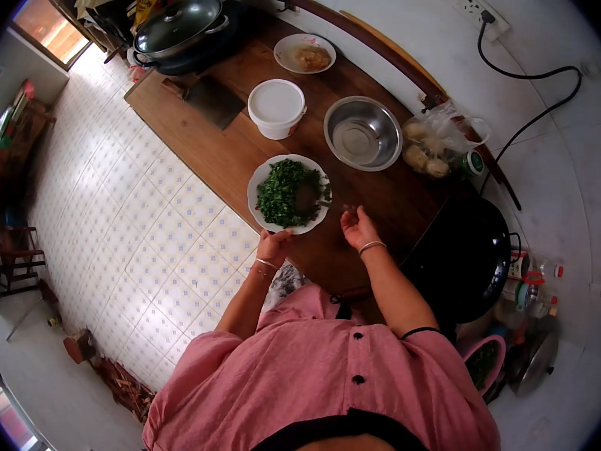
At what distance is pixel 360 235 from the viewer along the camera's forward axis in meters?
0.523

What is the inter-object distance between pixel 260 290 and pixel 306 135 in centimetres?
42.2

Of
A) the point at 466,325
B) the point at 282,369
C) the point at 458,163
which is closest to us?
the point at 282,369

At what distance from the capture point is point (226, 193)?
23.50 inches

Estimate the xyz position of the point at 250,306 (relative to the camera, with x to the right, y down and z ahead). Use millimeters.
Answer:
(-102, 164, 443)

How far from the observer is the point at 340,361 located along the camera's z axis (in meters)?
0.237

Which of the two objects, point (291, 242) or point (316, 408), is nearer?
point (316, 408)

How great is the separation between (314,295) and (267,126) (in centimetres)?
39.0

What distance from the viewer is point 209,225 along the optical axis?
133.7 centimetres

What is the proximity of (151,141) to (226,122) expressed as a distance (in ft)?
3.781

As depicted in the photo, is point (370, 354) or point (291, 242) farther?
point (291, 242)

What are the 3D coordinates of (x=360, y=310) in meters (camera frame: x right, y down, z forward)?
(0.162, 0.228, 0.579)

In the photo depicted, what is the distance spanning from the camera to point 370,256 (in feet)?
1.547

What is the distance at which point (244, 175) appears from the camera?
23.55 inches

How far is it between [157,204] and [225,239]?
55.1 centimetres

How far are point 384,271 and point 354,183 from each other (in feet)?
0.883

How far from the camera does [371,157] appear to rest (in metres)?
0.592

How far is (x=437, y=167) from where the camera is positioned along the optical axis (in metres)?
0.564

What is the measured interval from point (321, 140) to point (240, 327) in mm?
508

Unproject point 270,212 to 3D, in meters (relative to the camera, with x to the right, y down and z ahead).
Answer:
(-0.070, -0.030, 0.540)

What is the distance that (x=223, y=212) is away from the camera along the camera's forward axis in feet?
4.416

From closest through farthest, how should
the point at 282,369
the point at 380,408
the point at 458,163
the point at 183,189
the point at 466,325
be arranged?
1. the point at 380,408
2. the point at 282,369
3. the point at 458,163
4. the point at 466,325
5. the point at 183,189

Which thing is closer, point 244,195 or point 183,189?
point 244,195
